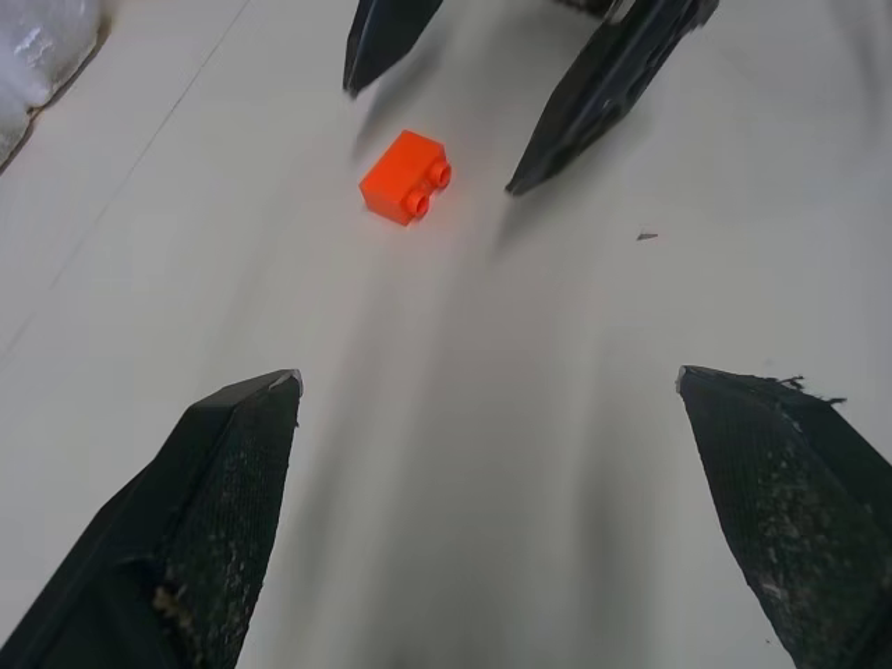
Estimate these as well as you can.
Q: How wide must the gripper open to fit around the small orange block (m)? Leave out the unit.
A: 0.023
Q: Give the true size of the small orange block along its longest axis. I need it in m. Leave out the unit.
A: 0.033
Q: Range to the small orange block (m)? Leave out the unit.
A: 0.203
